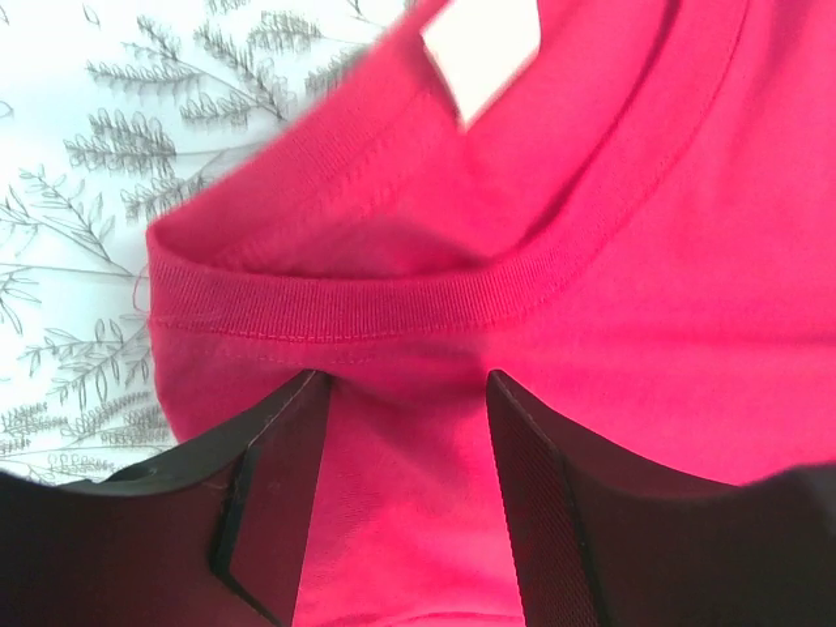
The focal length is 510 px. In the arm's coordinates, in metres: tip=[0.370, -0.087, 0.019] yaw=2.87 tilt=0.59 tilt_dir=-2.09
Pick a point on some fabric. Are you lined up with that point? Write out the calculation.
Fabric: pixel (617, 244)
Where the gripper would land: (403, 380)
Gap right in the picture ~ 0.062 m
Gap up in the picture ~ 0.038 m
Picture right, in the arm's axes = (cos(yaw), sin(yaw)) = (cos(2.87), sin(2.87)) = (-0.963, 0.268)
Picture up, in the arm's axes = (-sin(yaw), cos(yaw)) = (-0.268, -0.963)
Move = gap right * picture right + gap up * picture up = 0.062 * (-0.963, 0.268) + 0.038 * (-0.268, -0.963) = (-0.070, -0.020) m
Target = tip + move = (0.370, -0.087) + (-0.070, -0.020) = (0.300, -0.107) m
Distance to move = sqrt((-0.070)**2 + (-0.020)**2) = 0.073 m
Lined up (within 0.02 m)? 0.073 >= 0.02, so no
